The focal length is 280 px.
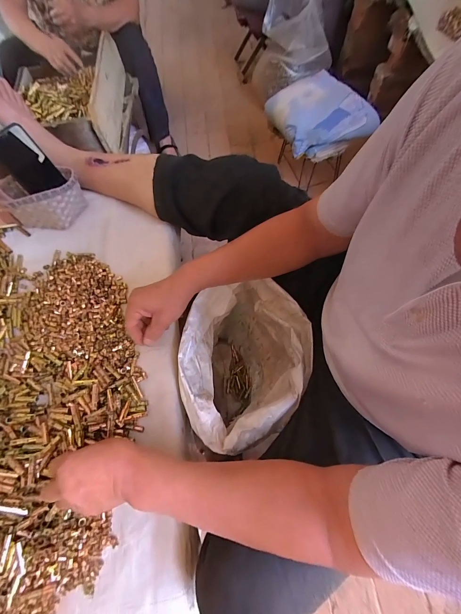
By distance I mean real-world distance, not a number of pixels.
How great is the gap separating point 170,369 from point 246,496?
24.4 centimetres

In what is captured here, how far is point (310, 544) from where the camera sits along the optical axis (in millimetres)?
278

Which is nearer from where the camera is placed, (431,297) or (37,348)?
(431,297)

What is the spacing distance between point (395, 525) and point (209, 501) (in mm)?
183

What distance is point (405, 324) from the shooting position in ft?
0.871

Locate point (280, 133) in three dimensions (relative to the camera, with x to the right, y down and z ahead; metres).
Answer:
(0.227, -0.794, 1.262)

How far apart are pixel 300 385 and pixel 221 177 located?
1.289 feet

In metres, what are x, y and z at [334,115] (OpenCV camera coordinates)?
(0.413, -0.762, 1.100)

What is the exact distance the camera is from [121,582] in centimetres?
37.4

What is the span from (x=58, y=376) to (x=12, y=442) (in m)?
0.111

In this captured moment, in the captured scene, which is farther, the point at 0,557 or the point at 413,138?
the point at 0,557

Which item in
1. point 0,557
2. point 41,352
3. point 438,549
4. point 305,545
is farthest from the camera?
point 41,352

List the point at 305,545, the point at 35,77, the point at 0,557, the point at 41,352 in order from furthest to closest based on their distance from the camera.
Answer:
the point at 35,77 > the point at 41,352 > the point at 0,557 > the point at 305,545

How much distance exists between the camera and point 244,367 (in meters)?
0.876

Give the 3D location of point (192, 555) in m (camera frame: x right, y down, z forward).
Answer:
(-0.055, 0.364, 0.404)

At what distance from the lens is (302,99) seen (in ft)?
3.723

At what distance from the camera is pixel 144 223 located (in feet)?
1.970

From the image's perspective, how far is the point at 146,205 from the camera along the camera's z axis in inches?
23.47

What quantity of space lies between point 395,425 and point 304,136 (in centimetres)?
112.2

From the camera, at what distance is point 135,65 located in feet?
3.559

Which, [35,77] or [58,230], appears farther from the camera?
[35,77]

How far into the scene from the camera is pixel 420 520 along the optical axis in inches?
8.28

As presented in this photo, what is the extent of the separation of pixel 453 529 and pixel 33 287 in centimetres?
71.4
